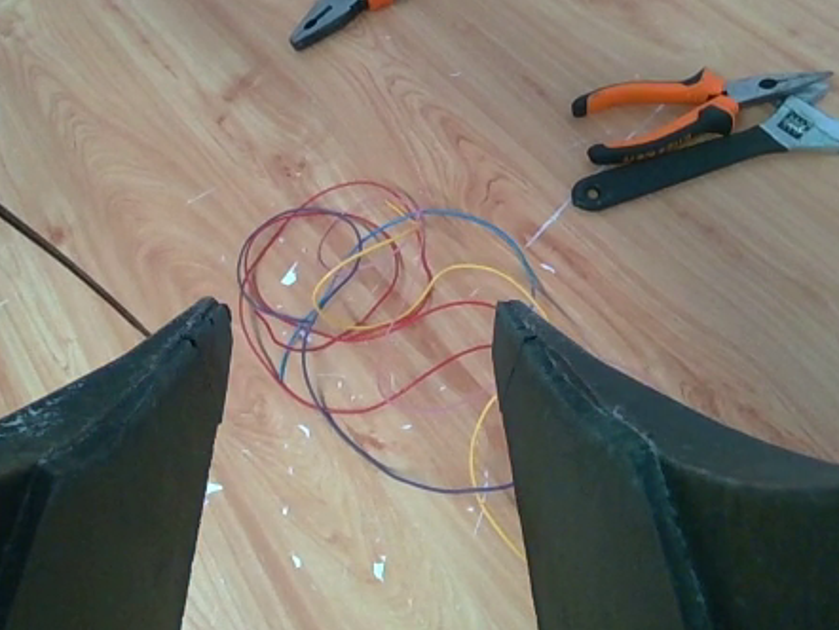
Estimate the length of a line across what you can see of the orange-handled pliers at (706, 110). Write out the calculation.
True size ≈ 4.2 cm
Edges: (697, 73), (712, 134)
Size in the image = √((712 - 697)² + (134 - 73)²) = 63 px
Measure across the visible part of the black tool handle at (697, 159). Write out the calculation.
True size ≈ 13.2 cm
Edges: (571, 200), (770, 136)
Size in the image = √((770 - 571)² + (200 - 136)²) = 209 px
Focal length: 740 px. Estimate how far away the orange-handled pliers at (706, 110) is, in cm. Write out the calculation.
Depth = focal length × true size / size in the image = 740 × 4.2 / 63 = 49.3 cm
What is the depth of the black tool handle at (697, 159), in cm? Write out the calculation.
Depth = focal length × true size / size in the image = 740 × 13.2 / 209 = 46.7 cm
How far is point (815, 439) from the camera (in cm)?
37.9
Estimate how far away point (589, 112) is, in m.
0.49
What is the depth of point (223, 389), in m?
0.14
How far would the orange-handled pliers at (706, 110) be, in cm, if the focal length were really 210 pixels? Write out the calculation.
Depth = focal length × true size / size in the image = 210 × 4.2 / 63 = 14.0 cm
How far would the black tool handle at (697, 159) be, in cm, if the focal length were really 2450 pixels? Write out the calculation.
Depth = focal length × true size / size in the image = 2450 × 13.2 / 209 = 154.7 cm
